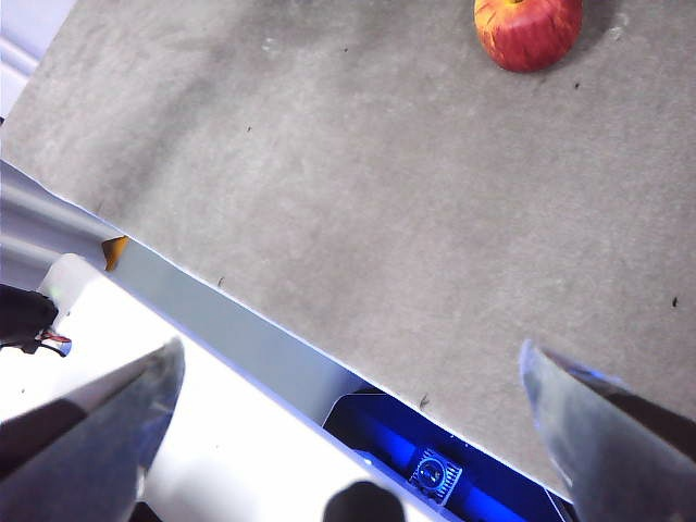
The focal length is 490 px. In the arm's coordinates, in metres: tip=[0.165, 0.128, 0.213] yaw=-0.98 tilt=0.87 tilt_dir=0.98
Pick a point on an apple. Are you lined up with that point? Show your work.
Apple: pixel (526, 32)
Where the gripper would land, going straight down: (491, 425)
Error right in the image ≈ 0.059 m
Error up in the image ≈ 0.239 m
Image right, in the arm's axes = (cos(yaw), sin(yaw)) = (cos(-0.98), sin(-0.98)) = (0.557, -0.830)
Image up, in the arm's axes = (-sin(yaw), cos(yaw)) = (0.830, 0.557)
Move = error right × image right + error up × image up = 0.059 × (0.557, -0.830) + 0.239 × (0.830, 0.557) = (0.231, 0.084) m
New position = tip + move = (0.165, 0.128) + (0.231, 0.084) = (0.396, 0.212) m
Distance to move = √(0.231² + 0.084²) = 0.246 m
Lined up (within 0.02 m)? 0.246 ≥ 0.02, so no
